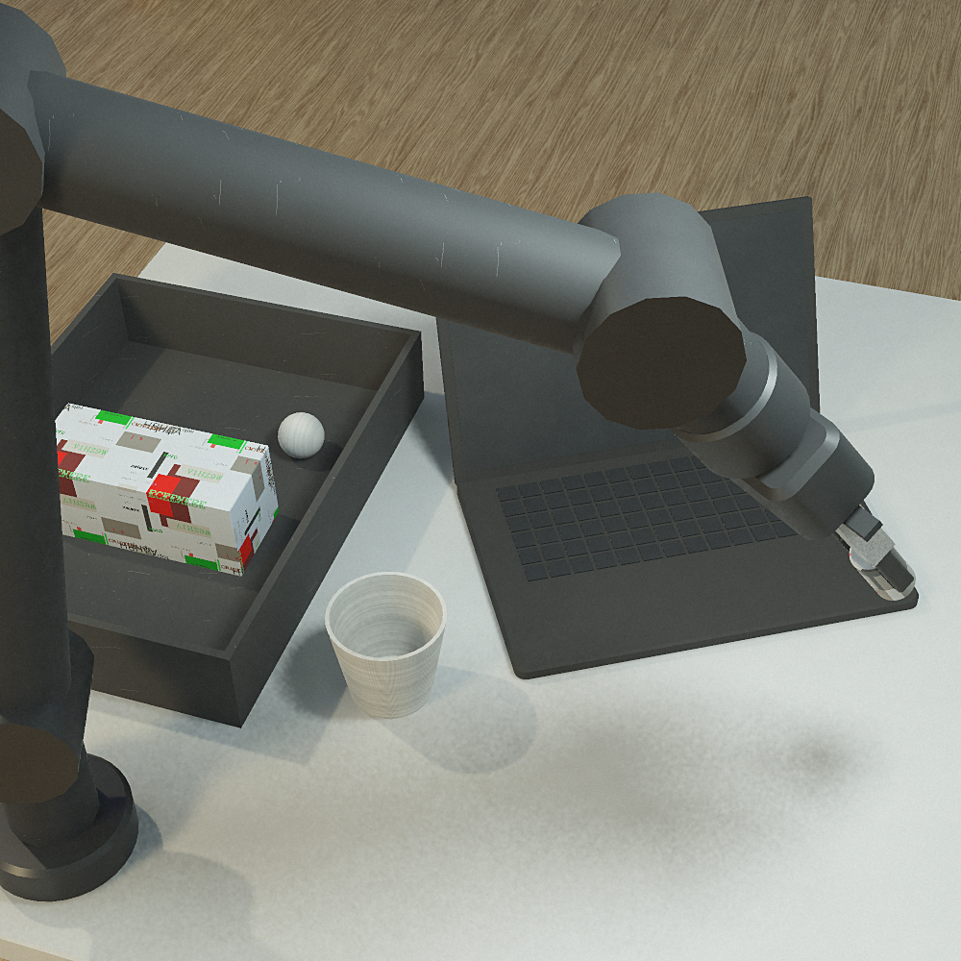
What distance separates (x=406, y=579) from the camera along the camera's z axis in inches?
48.14

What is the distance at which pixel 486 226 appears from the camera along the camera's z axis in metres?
0.774

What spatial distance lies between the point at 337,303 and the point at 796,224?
1.513 feet

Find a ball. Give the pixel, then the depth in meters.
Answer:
(301, 435), 1.407 meters

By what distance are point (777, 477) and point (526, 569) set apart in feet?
1.551

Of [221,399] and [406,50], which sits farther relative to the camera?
[406,50]

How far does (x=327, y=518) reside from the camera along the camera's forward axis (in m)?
1.308

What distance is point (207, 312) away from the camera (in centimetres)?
150.6

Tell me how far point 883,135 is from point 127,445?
2.200m

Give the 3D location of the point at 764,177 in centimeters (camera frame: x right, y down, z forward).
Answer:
(52.3, -55.8, 305.5)

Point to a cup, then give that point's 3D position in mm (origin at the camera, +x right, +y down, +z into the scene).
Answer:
(385, 631), at (-71, 114, 1251)

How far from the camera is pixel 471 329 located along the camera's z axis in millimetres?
1356

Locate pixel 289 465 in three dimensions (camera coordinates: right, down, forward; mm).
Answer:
(-164, -13, 1428)

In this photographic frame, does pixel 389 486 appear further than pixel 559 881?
Yes

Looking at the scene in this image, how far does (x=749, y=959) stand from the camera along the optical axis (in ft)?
3.514

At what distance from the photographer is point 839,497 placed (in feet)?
2.887

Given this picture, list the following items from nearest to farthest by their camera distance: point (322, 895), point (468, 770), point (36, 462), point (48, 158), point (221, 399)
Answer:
point (48, 158), point (36, 462), point (322, 895), point (468, 770), point (221, 399)

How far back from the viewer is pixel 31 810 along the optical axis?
1075mm

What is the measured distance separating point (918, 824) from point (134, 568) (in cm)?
63.5
